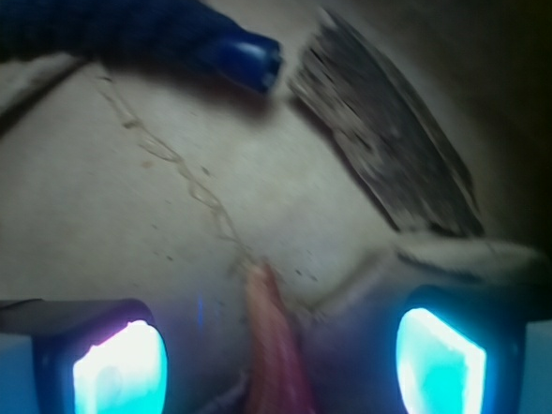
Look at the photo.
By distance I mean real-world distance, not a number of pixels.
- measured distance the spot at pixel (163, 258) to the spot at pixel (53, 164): 4.3 centimetres
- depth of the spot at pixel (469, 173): 8.3 centimetres
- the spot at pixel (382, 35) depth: 8.7 centimetres
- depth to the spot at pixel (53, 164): 8.5 centimetres
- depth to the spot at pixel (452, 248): 8.0 centimetres
